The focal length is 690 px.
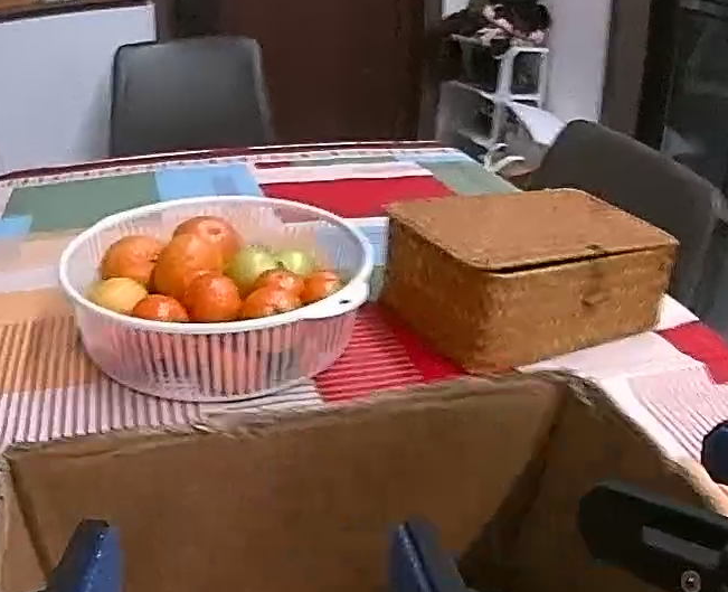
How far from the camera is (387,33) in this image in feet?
7.876

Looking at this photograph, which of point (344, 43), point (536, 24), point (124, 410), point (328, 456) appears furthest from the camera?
point (344, 43)

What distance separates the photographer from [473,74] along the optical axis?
7.263 feet

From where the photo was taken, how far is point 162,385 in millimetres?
481

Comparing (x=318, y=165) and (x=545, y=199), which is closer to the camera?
(x=545, y=199)

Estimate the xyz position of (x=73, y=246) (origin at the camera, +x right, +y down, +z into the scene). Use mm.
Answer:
(-247, -46, 551)

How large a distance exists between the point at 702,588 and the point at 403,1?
98.48 inches

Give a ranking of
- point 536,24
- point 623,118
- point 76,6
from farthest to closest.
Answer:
point 536,24, point 623,118, point 76,6

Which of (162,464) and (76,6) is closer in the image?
(162,464)

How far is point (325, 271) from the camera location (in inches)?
24.53

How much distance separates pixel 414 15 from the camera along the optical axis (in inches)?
90.72

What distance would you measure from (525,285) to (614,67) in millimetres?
1565

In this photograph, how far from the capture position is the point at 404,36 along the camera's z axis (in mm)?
2390

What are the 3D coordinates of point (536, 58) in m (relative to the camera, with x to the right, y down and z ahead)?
(0.580, -0.776, 2.121)

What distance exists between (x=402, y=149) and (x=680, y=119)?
3.535 ft

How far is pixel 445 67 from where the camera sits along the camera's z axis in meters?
2.319

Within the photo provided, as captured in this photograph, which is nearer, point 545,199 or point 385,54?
point 545,199

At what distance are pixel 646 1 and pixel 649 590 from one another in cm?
190.6

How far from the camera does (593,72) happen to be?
6.320 feet

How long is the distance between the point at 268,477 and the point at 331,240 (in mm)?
397

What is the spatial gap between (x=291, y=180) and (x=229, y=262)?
16.29 inches

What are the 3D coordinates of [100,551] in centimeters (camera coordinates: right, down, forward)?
(-4.2, 4.1, 9.9)

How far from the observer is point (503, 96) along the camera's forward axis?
2096mm
